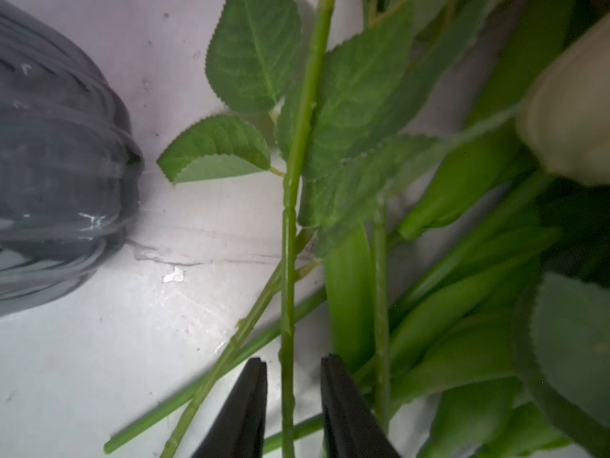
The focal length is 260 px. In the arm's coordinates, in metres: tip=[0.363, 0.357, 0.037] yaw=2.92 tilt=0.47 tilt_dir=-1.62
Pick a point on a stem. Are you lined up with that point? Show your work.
Stem: pixel (286, 395)
Spot straight below the gripper: (293, 370)
Error right in the picture ≈ -0.002 m
Error up in the picture ≈ -0.009 m
Picture right, in the arm's axes = (cos(yaw), sin(yaw)) = (cos(2.92), sin(2.92)) = (-0.976, 0.220)
Picture up, in the arm's axes = (-sin(yaw), cos(yaw)) = (-0.220, -0.976)
Move = error right * picture right + error up * picture up = -0.002 * (-0.976, 0.220) + (-0.009) * (-0.220, -0.976) = (0.004, 0.008) m
Goal = tip + move = (0.363, 0.357) + (0.004, 0.008) = (0.367, 0.365) m
Distance to move = sqrt(0.004^2 + 0.008^2) = 0.009 m
Lined up (within 0.02 m)? 0.009 < 0.02, so yes
